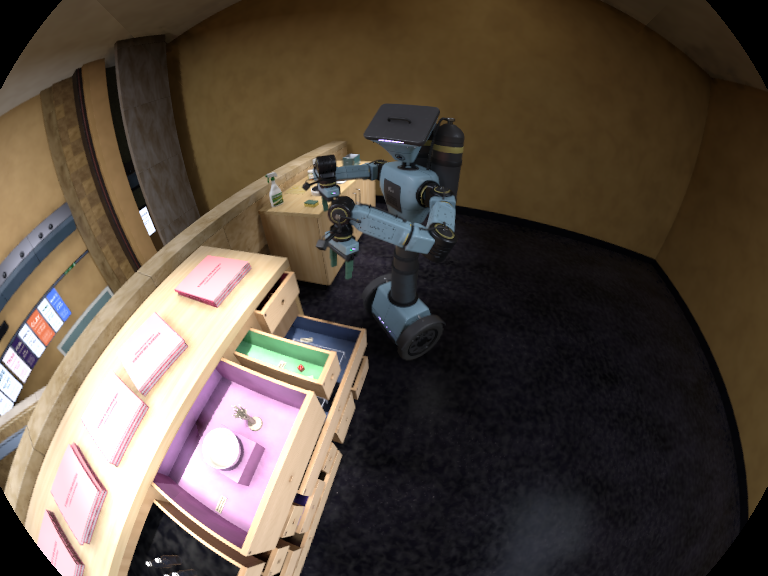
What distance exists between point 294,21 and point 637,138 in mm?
4741

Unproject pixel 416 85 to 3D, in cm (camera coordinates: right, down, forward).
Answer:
(38.5, -239.6, 241.7)

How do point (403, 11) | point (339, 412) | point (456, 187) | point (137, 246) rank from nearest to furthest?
point (339, 412)
point (456, 187)
point (403, 11)
point (137, 246)

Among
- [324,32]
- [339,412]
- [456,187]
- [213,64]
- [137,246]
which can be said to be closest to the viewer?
[339,412]

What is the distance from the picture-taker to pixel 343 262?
2.36 meters

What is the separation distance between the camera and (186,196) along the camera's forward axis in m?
3.64

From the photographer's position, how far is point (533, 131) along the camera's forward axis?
2.39 metres

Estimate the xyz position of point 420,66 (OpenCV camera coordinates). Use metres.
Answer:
(0.425, -2.577, 2.240)

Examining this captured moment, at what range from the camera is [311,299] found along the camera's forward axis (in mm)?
2156

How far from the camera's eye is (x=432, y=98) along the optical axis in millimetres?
2486

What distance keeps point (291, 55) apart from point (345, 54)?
2.598 feet

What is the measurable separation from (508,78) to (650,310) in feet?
10.74

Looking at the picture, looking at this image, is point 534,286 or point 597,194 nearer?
point 534,286

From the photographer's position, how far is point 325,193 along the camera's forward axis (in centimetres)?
90.7

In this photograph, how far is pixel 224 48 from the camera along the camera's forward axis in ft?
7.29

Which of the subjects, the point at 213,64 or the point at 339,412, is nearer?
the point at 339,412

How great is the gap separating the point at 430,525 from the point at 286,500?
93.8 centimetres

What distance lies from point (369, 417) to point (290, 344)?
35.19 inches

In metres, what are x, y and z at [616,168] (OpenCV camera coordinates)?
(3.100, -1.594, 2.220)

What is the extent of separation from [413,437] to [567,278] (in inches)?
93.74

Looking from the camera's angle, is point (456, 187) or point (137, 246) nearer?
point (456, 187)

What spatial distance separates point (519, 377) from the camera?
62.58 inches

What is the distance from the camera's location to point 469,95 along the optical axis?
7.693ft
